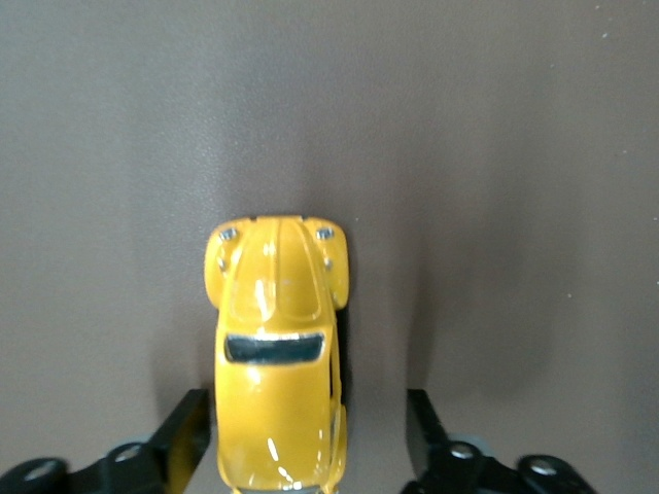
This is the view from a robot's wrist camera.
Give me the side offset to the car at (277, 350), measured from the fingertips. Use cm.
0.6 cm left
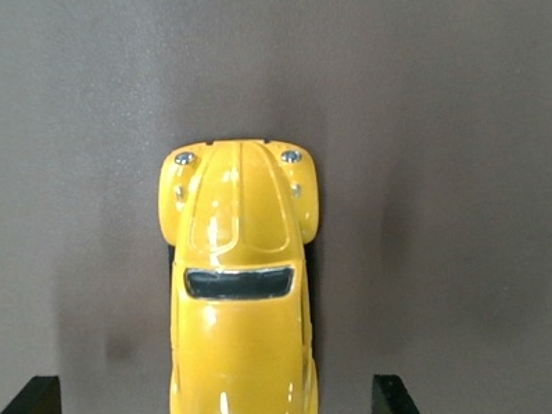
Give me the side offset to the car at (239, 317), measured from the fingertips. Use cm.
0.7 cm right
